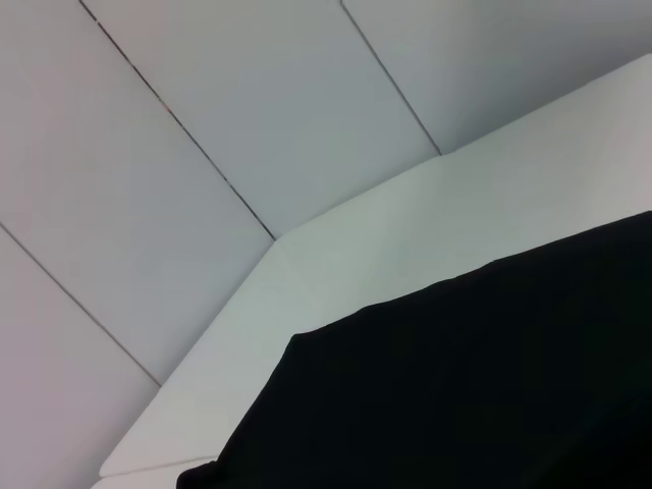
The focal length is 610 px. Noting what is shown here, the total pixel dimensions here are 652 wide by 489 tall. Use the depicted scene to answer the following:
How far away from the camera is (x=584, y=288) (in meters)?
0.482

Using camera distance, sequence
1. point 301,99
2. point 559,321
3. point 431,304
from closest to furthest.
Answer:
point 559,321
point 431,304
point 301,99

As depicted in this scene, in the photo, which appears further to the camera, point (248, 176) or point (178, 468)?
point (248, 176)

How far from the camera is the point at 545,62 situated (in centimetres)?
86.0

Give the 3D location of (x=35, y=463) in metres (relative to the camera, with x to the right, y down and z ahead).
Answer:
(-0.398, 0.290, 0.836)

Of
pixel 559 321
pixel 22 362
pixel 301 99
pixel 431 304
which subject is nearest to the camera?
pixel 559 321

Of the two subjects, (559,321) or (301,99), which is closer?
(559,321)

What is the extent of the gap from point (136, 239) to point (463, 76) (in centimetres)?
57.2

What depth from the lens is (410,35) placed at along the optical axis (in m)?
0.894

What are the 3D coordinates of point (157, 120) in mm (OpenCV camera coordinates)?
(-305, -221, 1086)

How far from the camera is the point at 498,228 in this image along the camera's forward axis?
2.182 ft

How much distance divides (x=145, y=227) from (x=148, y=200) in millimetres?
49

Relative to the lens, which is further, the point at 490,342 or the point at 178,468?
the point at 178,468

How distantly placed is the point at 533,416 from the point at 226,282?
787 millimetres

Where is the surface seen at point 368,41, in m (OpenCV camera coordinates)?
(0.054, -0.306, 0.920)

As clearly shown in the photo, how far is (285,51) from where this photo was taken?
971 millimetres

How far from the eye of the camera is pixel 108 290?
0.958 meters

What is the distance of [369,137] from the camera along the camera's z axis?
1.017 m

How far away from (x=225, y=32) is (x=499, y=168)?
48.8 cm

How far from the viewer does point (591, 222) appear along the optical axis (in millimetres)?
559

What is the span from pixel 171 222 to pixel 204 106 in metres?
0.211

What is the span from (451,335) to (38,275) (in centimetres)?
62.6

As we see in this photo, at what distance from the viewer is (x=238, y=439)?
2.128 feet
